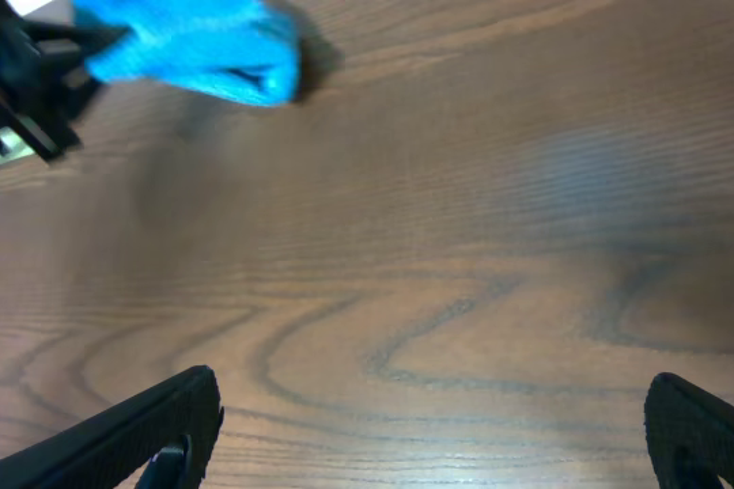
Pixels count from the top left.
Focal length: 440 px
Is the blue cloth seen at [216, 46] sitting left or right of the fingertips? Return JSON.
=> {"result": "left"}
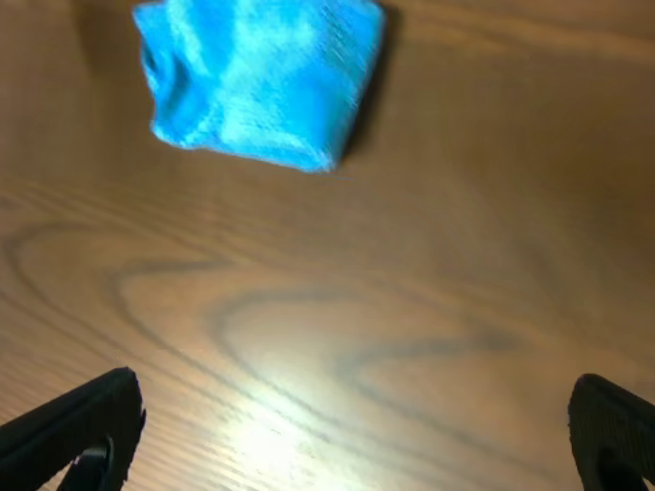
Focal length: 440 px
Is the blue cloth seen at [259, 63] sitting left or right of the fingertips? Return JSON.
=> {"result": "left"}
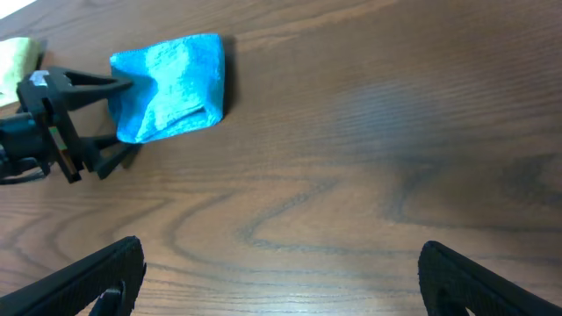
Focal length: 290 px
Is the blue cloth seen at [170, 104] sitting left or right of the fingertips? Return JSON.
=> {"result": "left"}
